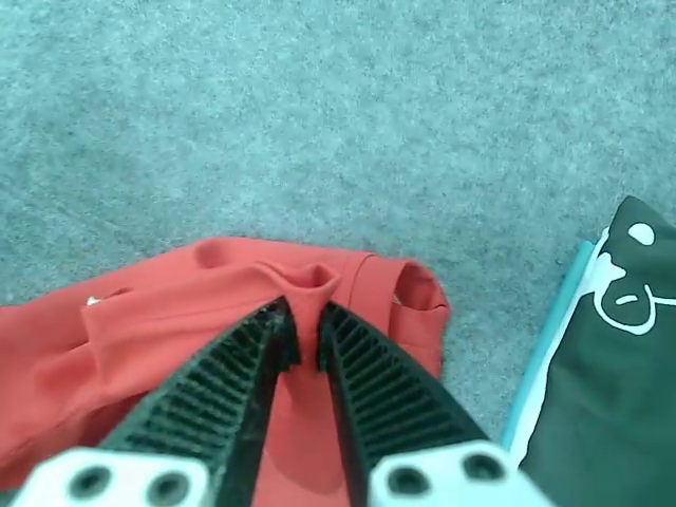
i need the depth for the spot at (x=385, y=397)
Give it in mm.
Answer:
97
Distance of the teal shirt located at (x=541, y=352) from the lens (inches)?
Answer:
9.5
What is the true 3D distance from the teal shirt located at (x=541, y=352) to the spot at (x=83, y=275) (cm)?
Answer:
23.6
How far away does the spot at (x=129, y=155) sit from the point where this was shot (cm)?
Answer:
25.2
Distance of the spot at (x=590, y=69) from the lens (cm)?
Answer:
25.5
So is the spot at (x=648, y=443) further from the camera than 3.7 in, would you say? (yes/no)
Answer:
yes
